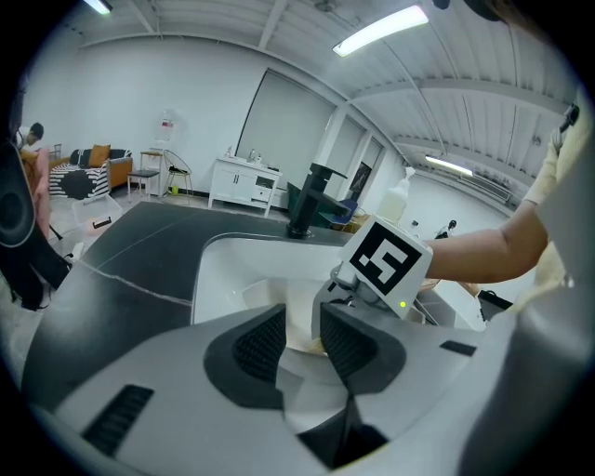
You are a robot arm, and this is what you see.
Assess if the surface at (376, 172) is at a larger distance from the camera than the surface at (212, 196).
Answer:
Yep.
What's farther from the viewpoint: the surface at (297, 251) or the surface at (349, 138)?
Answer:
The surface at (349, 138).
Estimate depth: the surface at (294, 156). [cm]
Answer:
Approximately 272 centimetres.
need distance the surface at (297, 251) to the surface at (294, 156)
[cm]
Answer:
Approximately 293 centimetres.
The surface at (314, 189) closer than the surface at (308, 117)?
Answer:
Yep.
Compute the norm of the vector from the surface at (308, 117) to the surface at (349, 138). [cm]
Answer:
Approximately 121 centimetres.
